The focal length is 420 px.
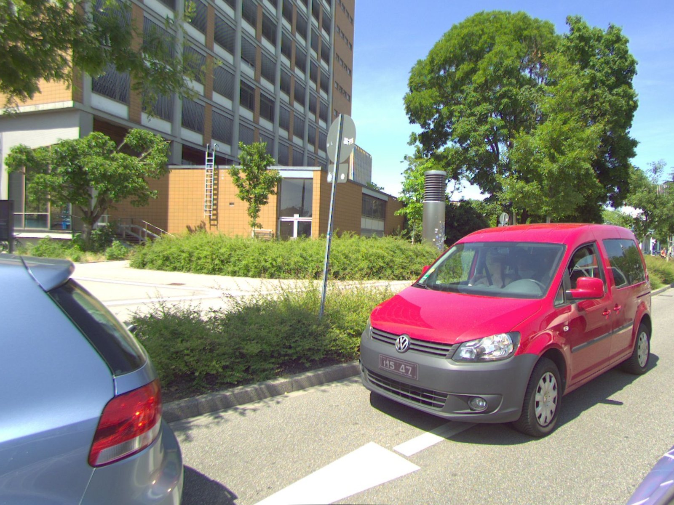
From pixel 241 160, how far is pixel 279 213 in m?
6.98

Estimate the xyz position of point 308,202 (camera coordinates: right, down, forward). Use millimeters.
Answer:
(-1847, -3204, 27619)

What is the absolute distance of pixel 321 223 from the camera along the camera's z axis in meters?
22.6

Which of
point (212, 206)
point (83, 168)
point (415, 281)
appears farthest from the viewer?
point (212, 206)

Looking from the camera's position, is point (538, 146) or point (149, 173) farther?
point (149, 173)

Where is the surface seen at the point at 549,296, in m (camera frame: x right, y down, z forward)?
(1.85, 0.37, 3.61)

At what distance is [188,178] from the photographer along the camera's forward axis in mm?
24302

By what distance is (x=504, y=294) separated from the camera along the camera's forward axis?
12.4 feet

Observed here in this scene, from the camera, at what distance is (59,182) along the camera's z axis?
64.7ft

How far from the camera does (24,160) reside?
19084 mm

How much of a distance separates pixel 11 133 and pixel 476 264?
2812 cm

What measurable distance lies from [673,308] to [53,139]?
27912mm

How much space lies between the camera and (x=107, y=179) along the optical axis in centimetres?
1951

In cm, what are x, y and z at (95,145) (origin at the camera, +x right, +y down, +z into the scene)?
(-1190, -507, 2075)

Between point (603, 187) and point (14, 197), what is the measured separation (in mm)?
36469

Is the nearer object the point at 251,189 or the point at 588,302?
the point at 588,302

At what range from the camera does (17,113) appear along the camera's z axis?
420cm

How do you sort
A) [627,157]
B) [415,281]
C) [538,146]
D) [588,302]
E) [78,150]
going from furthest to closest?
[627,157] > [78,150] > [538,146] > [415,281] > [588,302]

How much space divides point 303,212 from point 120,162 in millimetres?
10777

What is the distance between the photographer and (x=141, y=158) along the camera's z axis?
22306mm

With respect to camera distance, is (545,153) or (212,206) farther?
(212,206)

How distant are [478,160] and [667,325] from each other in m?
25.1

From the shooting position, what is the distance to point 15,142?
23713 millimetres
